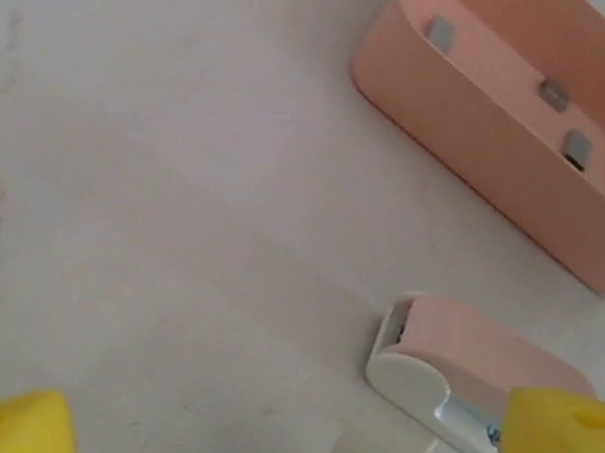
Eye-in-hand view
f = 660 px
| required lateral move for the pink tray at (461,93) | right |
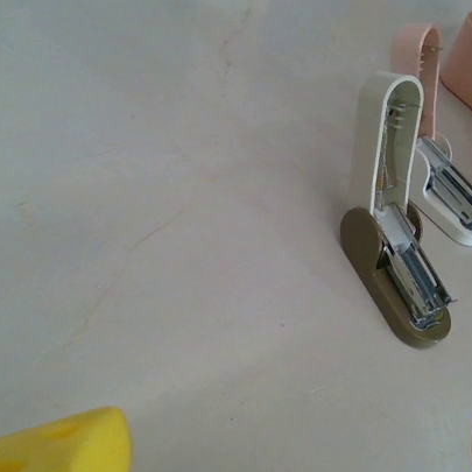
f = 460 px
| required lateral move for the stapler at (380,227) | right |
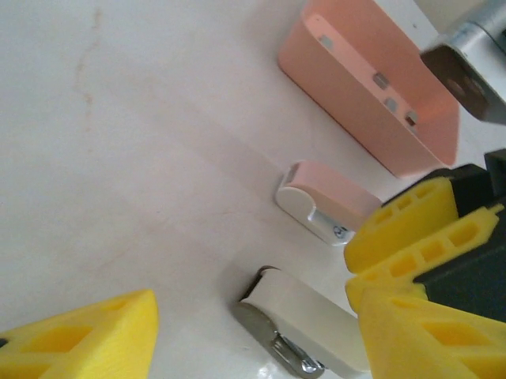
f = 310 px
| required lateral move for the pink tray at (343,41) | right |
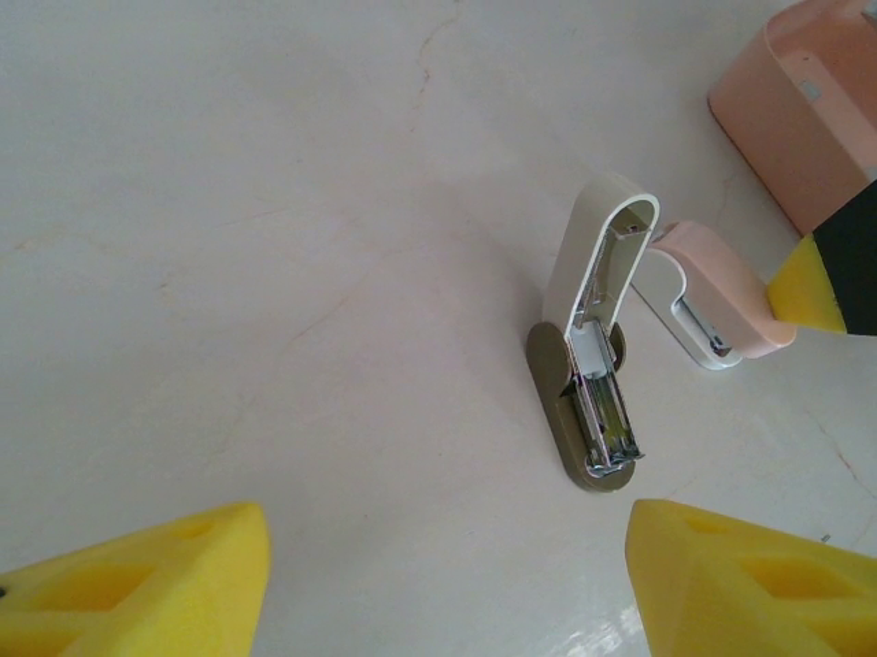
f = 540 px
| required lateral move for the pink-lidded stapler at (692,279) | right |
